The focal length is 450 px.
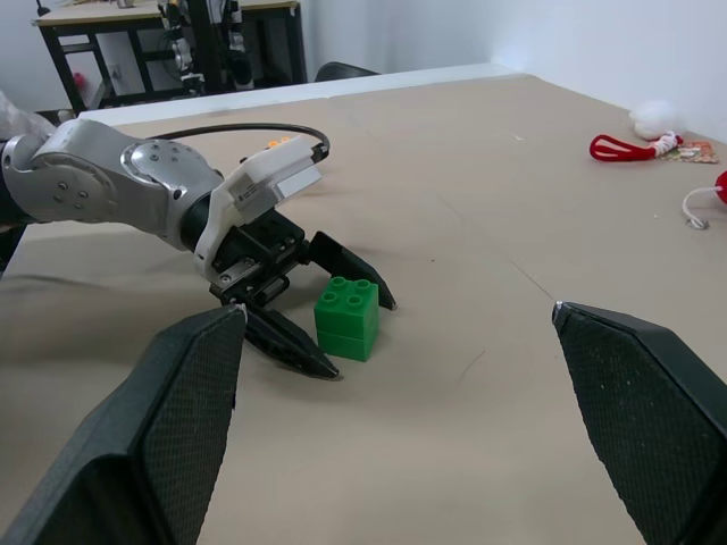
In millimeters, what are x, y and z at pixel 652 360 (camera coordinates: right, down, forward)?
(45, 13, 69)

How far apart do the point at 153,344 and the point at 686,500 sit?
0.08m

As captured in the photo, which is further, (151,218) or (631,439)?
(151,218)

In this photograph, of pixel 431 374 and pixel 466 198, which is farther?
pixel 466 198

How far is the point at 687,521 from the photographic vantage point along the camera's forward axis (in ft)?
0.21

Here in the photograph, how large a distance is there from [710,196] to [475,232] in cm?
24.0

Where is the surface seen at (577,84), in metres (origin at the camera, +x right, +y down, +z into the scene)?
(0.361, -0.315, 0.746)

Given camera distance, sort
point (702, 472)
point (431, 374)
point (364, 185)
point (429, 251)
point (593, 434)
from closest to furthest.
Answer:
point (702, 472) < point (593, 434) < point (431, 374) < point (429, 251) < point (364, 185)

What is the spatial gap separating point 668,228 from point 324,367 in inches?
12.64

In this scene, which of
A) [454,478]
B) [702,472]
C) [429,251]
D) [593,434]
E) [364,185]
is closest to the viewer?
[702,472]

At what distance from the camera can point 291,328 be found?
0.870ft

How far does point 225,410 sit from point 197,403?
0.050 ft

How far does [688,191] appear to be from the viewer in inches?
17.22

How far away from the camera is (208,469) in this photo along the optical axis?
3.05 inches

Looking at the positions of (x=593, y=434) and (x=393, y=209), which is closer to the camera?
(x=593, y=434)

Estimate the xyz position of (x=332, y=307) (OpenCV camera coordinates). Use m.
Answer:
(-0.016, 0.019, 0.256)

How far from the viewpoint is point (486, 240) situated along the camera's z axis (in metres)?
0.38

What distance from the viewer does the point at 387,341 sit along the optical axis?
282mm

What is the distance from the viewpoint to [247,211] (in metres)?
0.26

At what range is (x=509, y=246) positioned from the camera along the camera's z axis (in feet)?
1.20

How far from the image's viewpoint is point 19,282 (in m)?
0.35

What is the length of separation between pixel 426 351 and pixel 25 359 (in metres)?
0.25

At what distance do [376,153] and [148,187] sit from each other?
0.32 metres
